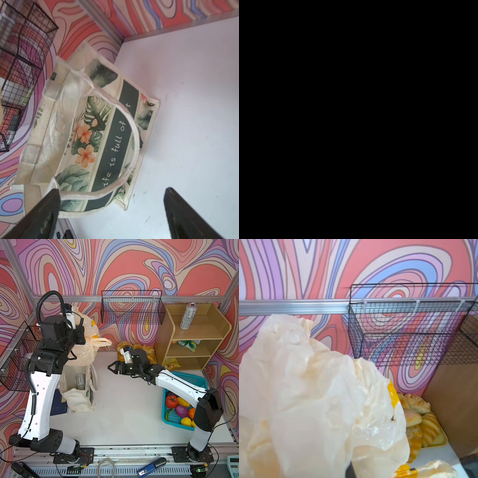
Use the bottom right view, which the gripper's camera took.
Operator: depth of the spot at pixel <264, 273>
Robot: Looks like 35.5 centimetres.
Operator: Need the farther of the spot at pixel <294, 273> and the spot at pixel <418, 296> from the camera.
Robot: The spot at pixel <418, 296> is further.
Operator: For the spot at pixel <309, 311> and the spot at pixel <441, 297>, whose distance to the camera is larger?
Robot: The spot at pixel <441, 297> is the farther one.
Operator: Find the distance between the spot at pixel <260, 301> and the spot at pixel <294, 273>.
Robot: Roughly 11.8 centimetres in a straight line.
